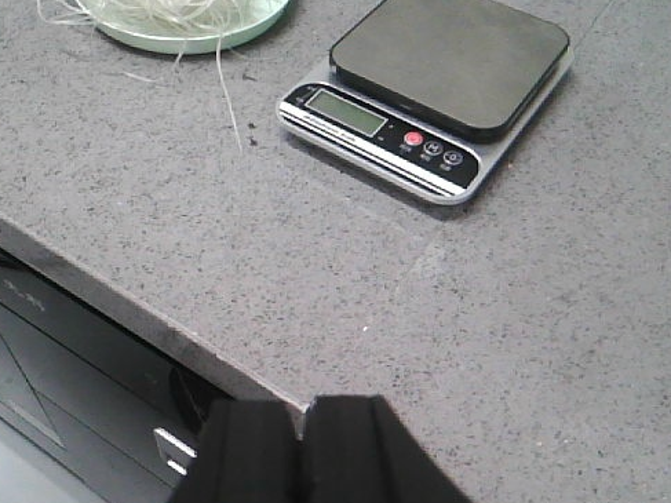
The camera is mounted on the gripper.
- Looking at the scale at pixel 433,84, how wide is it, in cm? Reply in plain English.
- I'd estimate 14.2 cm.
